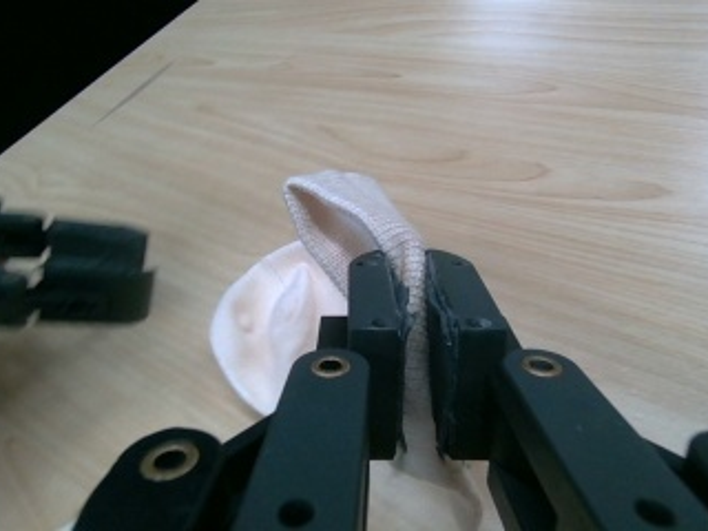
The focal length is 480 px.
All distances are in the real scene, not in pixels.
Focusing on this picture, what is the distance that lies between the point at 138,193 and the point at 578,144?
260 mm

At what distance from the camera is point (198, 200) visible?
0.287 meters

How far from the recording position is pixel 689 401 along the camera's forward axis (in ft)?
0.473

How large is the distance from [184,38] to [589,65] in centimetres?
36.3

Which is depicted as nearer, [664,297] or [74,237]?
[664,297]

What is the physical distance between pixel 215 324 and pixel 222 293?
0.079ft

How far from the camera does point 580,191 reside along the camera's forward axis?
206mm

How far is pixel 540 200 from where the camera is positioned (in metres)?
0.210

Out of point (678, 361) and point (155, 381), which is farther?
point (155, 381)

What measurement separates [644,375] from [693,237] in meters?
0.062

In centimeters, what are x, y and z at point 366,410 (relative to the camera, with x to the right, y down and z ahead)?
(0.2, 1.9, 6.4)

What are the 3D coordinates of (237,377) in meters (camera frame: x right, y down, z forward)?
(-0.046, 0.045, 0.194)

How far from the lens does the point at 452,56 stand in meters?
0.303

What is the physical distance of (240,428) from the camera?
0.610 feet

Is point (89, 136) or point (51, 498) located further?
point (89, 136)

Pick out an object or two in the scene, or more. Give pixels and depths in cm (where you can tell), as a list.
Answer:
- pale pink sock (344, 237)
- wooden table (618, 133): 22.0 cm

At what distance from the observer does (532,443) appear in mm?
61

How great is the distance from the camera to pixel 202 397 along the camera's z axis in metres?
0.200
